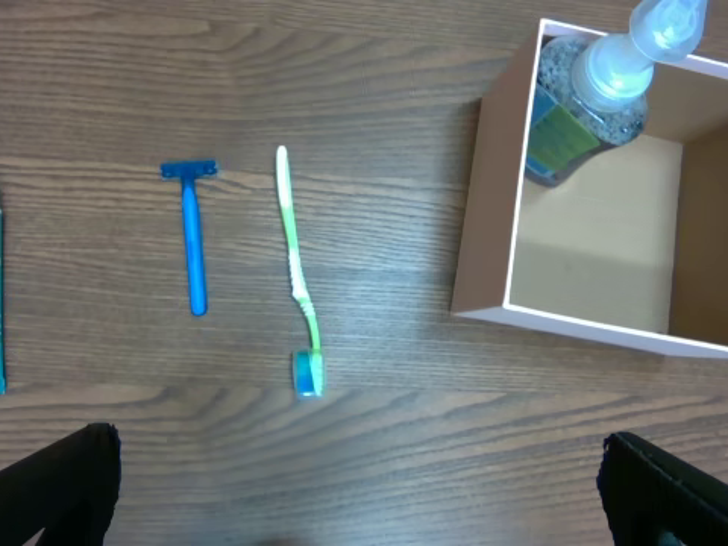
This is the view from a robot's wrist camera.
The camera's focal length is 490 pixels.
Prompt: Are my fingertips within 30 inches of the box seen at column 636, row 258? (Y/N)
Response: Y

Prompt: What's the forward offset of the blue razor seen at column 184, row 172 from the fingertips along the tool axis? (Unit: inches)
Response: 11.4 inches

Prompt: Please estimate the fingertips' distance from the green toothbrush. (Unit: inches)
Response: 10.3 inches

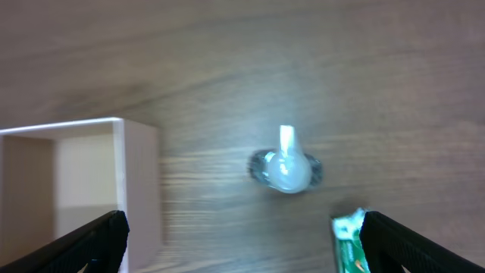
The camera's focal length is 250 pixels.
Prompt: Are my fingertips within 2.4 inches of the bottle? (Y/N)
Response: N

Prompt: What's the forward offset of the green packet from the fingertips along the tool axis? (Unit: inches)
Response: 6.9 inches

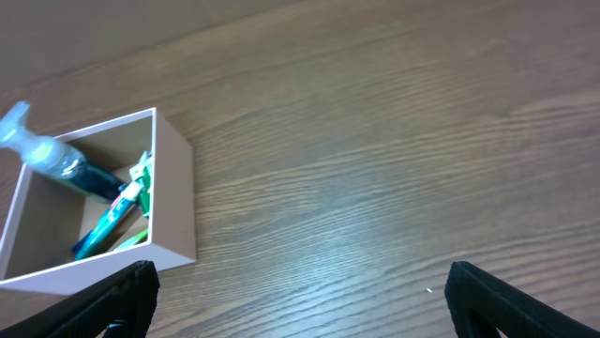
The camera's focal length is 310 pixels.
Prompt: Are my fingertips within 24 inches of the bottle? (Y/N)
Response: Y

